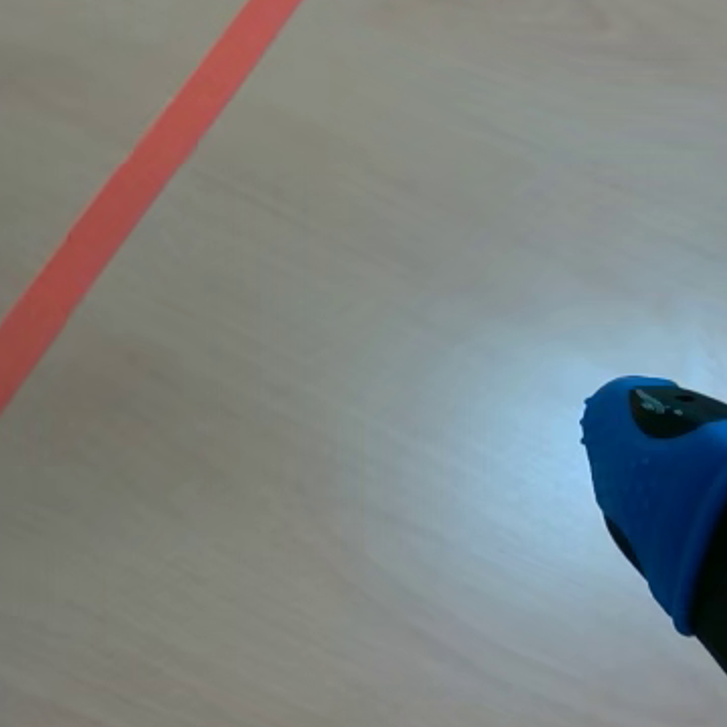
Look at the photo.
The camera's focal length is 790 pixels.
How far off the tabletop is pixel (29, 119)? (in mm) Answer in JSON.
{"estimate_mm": 0}
